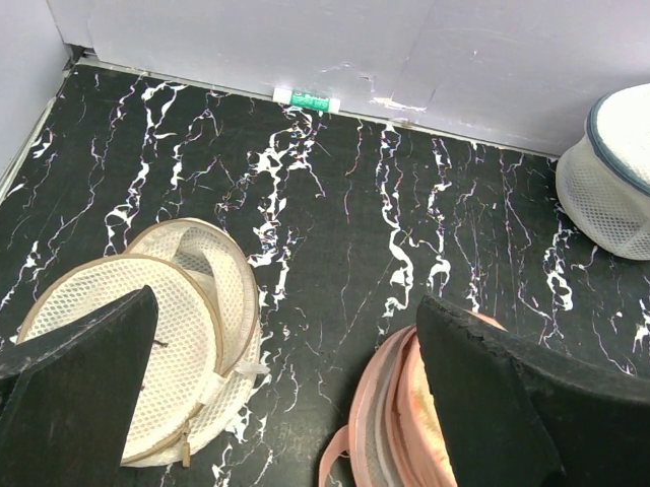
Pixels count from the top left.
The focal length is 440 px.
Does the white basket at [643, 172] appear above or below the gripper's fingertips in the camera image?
above
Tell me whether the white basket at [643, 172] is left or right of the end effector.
right
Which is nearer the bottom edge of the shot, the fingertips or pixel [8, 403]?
pixel [8, 403]
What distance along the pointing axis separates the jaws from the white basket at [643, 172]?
21.9 cm
